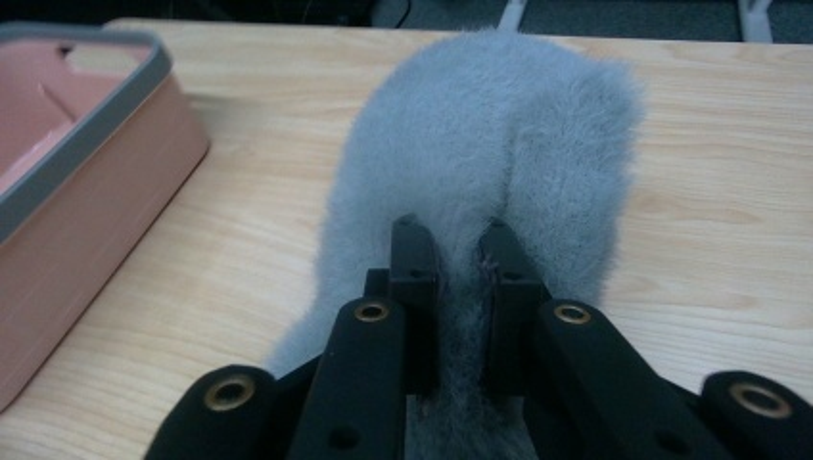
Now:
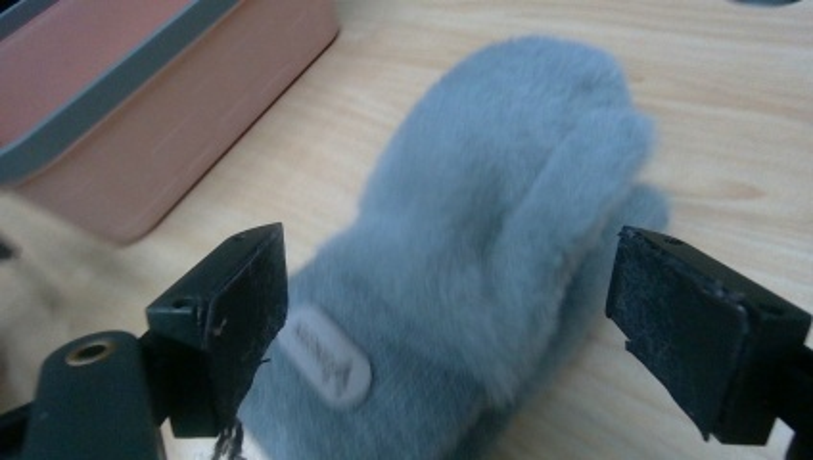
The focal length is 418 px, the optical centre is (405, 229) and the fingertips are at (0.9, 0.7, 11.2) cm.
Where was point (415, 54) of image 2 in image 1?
[290, 165]
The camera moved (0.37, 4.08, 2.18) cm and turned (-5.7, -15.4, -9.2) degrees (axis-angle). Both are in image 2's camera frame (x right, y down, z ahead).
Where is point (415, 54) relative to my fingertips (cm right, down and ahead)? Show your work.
In image 1: (290, 165)
Lens distortion: small
Corrected for the turn = (290, 165) rotated by (5.7, 15.4, 9.2) degrees = (418, 116)
Shift in y = 116 - 54 = 62 px
Pixels from centre = 116 - 229 = -113 px
Depth = (focal length * move down - pixels from centre * move ahead) / shift = (418 * 4.08 - (-113) * 2.18) / 62 = (1705.44 - (-246.34)) / 62 = 1951.78 / 62 = 31.5 cm
Right of the camera = (x - centre x) * depth / focal length = (415 - 405) * 31.5 / 418 = 0.8 cm
Down from the camera = (y - centre y) * depth / focal length = (54 - 229) * 31.5 / 418 = -13.2 cm
From the fingertips = (right, down, depth) - fingertips = (0.8, -13.2, 31.5) - (0.9, 0.7, 11.2) = (-0.1, -13.9, 20.3) cm
Is that point where the fingertips would close? no
